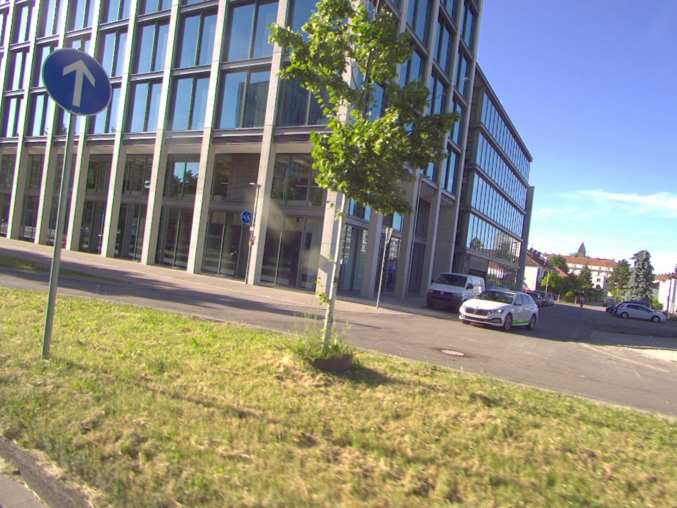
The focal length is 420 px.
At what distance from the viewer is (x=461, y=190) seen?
31762 millimetres

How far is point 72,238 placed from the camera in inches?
1109

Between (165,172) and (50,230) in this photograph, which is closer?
(165,172)

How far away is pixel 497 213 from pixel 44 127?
39198mm

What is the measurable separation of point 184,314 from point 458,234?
33.9 meters

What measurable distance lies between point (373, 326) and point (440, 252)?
21.7 m

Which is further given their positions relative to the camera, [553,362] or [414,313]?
[414,313]

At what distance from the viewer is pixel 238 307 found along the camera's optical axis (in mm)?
12081

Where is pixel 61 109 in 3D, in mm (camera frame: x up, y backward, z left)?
(1324, -4181, 2631)

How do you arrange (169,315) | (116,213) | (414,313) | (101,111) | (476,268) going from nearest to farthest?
(101,111) < (169,315) < (414,313) < (116,213) < (476,268)

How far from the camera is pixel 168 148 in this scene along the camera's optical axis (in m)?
24.9

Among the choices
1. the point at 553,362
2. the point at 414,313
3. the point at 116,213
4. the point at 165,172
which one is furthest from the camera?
the point at 116,213

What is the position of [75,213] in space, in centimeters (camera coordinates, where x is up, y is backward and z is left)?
(253, -2820, 1696)

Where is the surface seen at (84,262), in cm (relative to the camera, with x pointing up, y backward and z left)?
(-43, -2133, 1245)

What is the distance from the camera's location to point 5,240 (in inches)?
1204

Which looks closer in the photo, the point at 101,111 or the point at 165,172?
the point at 101,111

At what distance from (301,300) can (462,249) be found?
22.1 m

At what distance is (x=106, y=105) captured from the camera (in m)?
4.44

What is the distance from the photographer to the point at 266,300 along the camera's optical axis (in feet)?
49.4

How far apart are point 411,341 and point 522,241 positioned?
52690mm

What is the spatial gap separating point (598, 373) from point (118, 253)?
3139 cm

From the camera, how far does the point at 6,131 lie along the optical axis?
3431 centimetres

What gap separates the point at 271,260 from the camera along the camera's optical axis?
53.5 metres
